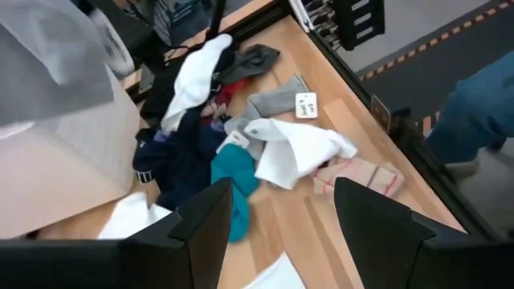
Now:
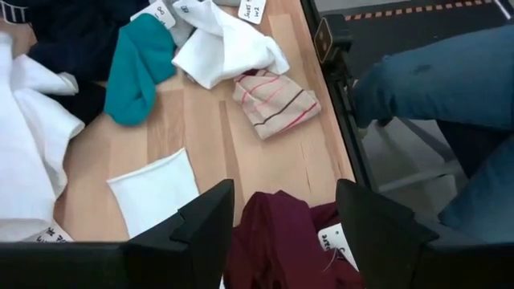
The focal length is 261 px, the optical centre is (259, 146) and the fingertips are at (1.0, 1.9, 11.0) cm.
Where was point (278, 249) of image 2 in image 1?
out of view
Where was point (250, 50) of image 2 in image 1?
[316, 146]
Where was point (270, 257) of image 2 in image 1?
out of view
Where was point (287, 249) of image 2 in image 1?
out of view
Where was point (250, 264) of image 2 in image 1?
out of view
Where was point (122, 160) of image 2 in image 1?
[235, 275]
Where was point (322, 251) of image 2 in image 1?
out of view
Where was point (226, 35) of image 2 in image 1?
[292, 141]
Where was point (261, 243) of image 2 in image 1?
out of view
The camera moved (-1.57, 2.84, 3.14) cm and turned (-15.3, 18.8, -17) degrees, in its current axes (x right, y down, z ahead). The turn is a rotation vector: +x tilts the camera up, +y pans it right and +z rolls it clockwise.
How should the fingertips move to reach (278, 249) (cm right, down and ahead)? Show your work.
Same point in image 1: out of view, so can't triangulate
Depth ≈ 22.6 cm
Right of the camera = (x - centre x) × depth / focal length = (278 - 259) × 22.6 / 261 = 1.6 cm
Down from the camera = (y - centre y) × depth / focal length = (249 - 146) × 22.6 / 261 = 8.9 cm
Offset = (right, down, depth) - fingertips = (1.6, 8.9, 22.6) - (1.0, 1.9, 11.0) = (0.6, 7.0, 11.6) cm
Is that point where the fingertips would close? no
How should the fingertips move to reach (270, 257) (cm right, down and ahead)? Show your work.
Same point in image 1: out of view, so can't triangulate
Depth ≈ 22.9 cm
Right of the camera = (x - centre x) × depth / focal length = (270 - 259) × 22.9 / 261 = 1.0 cm
Down from the camera = (y - centre y) × depth / focal length = (257 - 146) × 22.9 / 261 = 9.7 cm
Offset = (right, down, depth) - fingertips = (1.0, 9.7, 22.9) - (1.0, 1.9, 11.0) = (0.0, 7.8, 11.9) cm
Is that point where the fingertips would close? no
